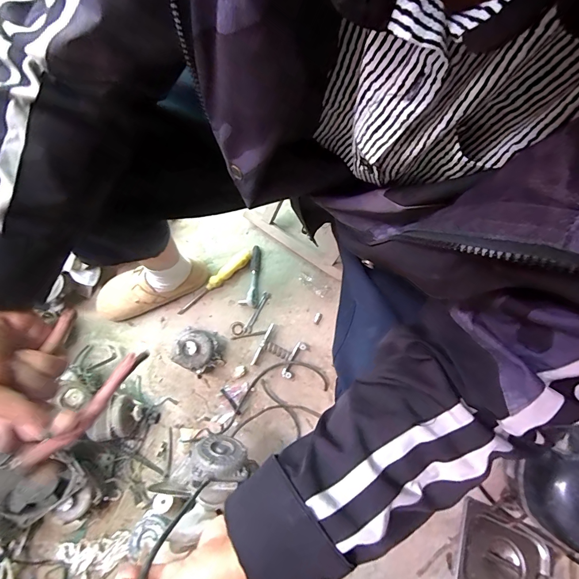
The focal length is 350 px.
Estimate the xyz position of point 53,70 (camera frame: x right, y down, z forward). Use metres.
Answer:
(-0.163, -0.151, 0.244)

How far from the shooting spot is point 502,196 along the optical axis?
157 mm

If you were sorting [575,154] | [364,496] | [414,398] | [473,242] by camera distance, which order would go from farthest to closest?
1. [414,398]
2. [364,496]
3. [473,242]
4. [575,154]

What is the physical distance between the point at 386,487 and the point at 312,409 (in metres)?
0.536

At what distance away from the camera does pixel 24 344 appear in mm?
302

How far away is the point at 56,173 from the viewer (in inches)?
11.40

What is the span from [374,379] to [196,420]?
564 millimetres

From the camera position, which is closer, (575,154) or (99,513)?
(575,154)

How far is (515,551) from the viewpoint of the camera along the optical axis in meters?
0.647

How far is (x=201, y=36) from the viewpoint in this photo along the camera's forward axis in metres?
0.176

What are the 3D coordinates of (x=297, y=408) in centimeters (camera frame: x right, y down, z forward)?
(1.6, 24.9, 74.0)

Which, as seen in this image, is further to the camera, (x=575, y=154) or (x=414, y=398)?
(x=414, y=398)

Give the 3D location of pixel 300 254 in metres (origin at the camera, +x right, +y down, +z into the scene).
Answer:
(0.026, -0.080, 0.804)

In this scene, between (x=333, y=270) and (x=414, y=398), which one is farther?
(x=333, y=270)

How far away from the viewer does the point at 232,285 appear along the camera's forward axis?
0.813 meters

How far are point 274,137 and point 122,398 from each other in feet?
2.131

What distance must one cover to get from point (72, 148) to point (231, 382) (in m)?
0.565

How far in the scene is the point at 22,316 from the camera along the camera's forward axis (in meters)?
0.307

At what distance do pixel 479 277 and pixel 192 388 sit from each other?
67.8 cm

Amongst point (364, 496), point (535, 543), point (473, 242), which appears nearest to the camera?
point (473, 242)

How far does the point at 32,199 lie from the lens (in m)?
0.283

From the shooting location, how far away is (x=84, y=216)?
12.94 inches

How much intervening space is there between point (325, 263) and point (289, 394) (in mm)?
295
